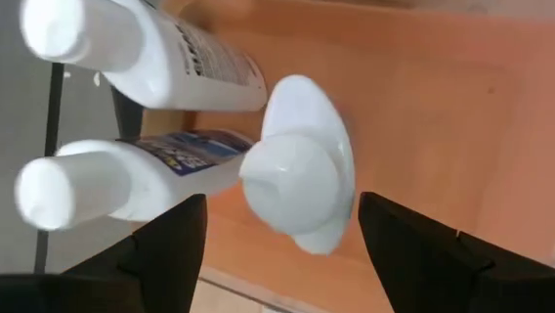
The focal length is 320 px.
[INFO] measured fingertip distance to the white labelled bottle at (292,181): 1.1 centimetres
